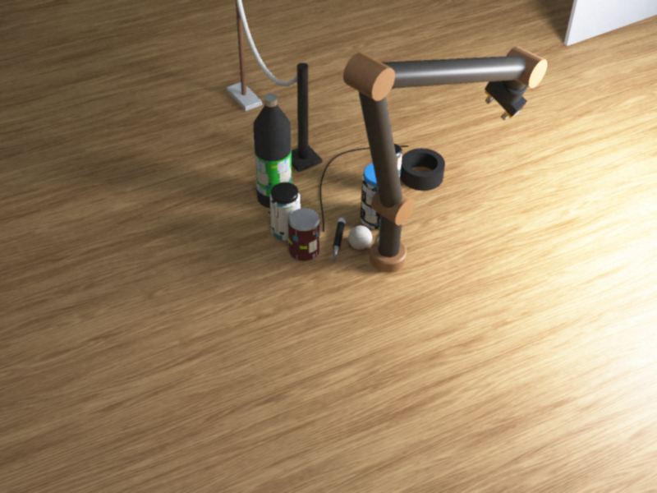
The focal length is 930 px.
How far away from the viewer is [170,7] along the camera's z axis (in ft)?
9.74

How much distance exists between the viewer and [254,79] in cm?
271.0

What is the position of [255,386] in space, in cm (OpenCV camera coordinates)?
(-15.3, 29.4, 195.9)

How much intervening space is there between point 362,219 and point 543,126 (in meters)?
0.64

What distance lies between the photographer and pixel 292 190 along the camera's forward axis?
2182 millimetres

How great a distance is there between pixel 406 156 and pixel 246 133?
0.45m

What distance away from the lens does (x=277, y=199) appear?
2162mm

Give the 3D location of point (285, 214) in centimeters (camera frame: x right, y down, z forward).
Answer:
(-10.1, -7.4, 218.7)

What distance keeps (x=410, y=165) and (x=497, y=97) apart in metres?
0.37

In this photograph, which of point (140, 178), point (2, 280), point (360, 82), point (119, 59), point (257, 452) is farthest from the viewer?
point (119, 59)

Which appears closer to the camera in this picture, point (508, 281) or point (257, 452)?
point (257, 452)

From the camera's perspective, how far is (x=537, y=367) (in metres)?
2.00

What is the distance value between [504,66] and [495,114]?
2.239ft

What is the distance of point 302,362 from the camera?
200.4cm

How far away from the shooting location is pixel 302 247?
217.3 centimetres

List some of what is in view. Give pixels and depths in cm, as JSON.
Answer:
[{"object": "bottle", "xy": [271, 149], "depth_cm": 219.5}, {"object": "marker", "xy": [338, 236], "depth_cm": 224.5}]

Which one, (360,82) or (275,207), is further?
(275,207)

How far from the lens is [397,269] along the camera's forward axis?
2187 mm
